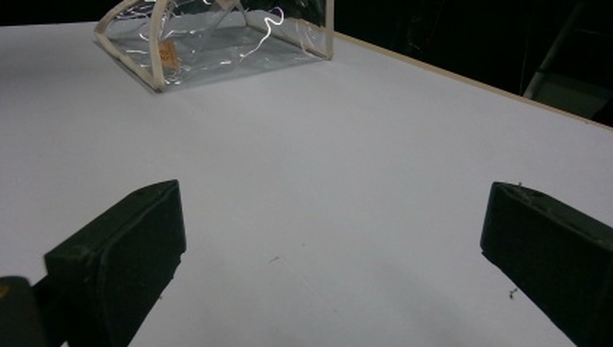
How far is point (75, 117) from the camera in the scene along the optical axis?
0.272m

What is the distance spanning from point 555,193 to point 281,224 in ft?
0.715

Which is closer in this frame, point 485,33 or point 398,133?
point 398,133

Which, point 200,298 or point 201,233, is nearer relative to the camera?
point 200,298

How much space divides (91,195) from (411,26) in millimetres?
1767

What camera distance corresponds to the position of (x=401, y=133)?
0.300 metres

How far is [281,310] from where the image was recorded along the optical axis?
150 mm

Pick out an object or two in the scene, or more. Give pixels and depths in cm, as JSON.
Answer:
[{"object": "bag", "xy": [217, 44], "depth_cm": 43.6}]

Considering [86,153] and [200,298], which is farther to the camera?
[86,153]

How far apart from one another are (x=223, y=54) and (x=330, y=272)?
34.9 cm

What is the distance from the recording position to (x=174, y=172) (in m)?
0.225

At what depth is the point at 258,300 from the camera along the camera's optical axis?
0.153 m

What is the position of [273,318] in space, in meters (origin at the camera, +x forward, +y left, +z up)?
(0.146, 0.015, -0.068)

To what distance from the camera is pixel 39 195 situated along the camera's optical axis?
195 millimetres

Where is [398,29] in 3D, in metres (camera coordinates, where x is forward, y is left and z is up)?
(1.657, -0.489, 0.760)

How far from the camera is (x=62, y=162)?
22.2 cm

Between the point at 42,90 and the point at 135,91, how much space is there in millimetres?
84

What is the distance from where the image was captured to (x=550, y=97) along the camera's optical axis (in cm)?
141.3
